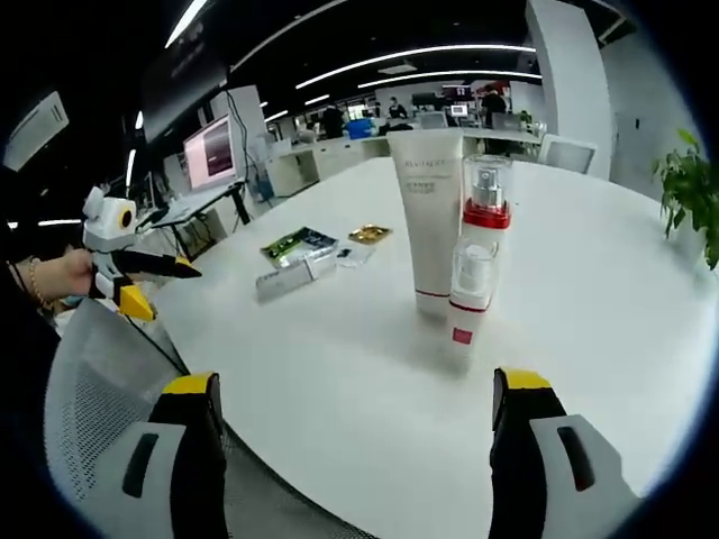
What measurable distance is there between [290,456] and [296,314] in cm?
18.1

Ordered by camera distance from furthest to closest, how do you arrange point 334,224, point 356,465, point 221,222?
point 221,222
point 334,224
point 356,465

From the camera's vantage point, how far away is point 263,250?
48.1 centimetres

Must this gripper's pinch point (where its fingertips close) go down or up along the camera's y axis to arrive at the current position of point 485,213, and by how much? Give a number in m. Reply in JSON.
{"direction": "up", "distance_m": 0.097}

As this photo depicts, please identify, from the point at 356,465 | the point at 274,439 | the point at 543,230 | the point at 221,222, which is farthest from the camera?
the point at 221,222

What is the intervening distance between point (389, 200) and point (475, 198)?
432 millimetres

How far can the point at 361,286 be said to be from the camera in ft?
1.051

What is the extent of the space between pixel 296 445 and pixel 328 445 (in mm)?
29

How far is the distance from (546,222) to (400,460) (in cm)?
47.5

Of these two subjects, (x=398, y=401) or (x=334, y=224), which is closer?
(x=398, y=401)

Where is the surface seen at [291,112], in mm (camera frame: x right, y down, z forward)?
(-1552, -3820, 4689)

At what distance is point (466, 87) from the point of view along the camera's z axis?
337.1cm

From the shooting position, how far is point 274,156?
329.2cm

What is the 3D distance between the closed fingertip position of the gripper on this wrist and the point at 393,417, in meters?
0.082

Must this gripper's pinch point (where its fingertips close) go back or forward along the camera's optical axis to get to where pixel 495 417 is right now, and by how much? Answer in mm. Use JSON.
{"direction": "back", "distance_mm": 55}

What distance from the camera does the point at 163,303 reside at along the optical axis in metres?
0.404

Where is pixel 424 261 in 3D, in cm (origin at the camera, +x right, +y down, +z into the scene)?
(6.3, -0.9, 21.5)

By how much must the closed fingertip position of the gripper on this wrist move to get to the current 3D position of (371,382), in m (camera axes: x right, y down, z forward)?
(0.003, 0.048, 0.075)

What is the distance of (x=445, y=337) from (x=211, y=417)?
21.6 centimetres

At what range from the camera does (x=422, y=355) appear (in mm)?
214

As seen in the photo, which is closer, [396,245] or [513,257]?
[513,257]

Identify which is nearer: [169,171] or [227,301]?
[227,301]

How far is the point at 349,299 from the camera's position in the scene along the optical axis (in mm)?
305

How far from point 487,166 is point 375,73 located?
20.038ft

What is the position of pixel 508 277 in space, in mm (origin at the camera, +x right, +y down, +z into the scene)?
(202, 10, 269)

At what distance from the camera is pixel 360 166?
1021 mm

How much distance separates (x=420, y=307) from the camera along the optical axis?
0.255 m
